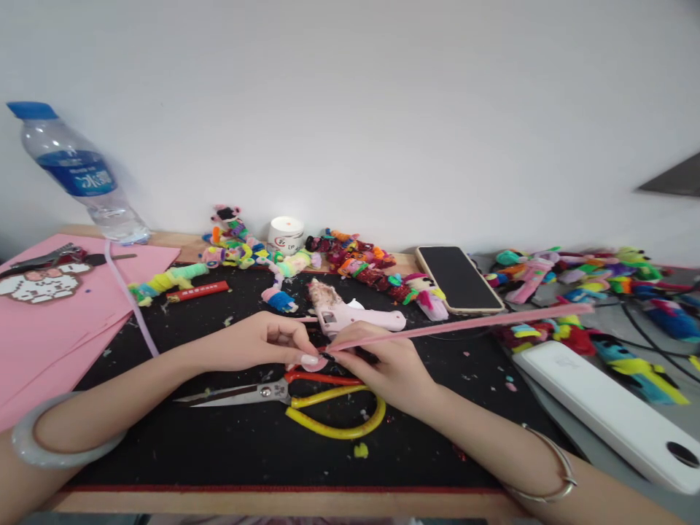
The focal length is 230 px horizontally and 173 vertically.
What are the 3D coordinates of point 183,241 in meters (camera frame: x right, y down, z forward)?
(-0.286, -0.049, 0.350)

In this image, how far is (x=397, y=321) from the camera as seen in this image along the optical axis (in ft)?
1.02

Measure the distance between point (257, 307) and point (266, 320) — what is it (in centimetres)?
8.9

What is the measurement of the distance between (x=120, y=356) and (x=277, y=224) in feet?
0.94

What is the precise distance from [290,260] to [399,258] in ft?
0.72

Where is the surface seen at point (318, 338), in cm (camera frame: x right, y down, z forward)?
(-4.1, 12.9, 28.9)

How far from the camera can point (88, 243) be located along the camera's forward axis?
0.932 ft

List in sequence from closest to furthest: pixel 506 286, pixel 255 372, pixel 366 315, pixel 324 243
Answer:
1. pixel 255 372
2. pixel 366 315
3. pixel 324 243
4. pixel 506 286

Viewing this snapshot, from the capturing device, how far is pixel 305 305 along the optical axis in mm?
317

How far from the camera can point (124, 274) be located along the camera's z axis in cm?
27.0

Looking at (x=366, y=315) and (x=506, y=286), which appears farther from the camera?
(x=506, y=286)

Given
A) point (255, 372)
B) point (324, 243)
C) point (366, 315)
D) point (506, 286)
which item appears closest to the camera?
point (255, 372)

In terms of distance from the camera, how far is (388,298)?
0.37 meters

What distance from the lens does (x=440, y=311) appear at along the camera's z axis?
1.136 feet

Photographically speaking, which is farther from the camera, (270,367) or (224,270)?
(224,270)

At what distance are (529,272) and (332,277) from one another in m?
0.30

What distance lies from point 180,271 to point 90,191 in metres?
0.16

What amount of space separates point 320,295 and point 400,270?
0.19 m

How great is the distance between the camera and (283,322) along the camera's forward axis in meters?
0.22

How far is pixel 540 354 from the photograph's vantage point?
0.33 m

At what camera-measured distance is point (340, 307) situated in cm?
29.9

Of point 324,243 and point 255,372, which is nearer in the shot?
point 255,372

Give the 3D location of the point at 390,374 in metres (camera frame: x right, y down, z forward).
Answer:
(0.033, 0.128, 0.210)
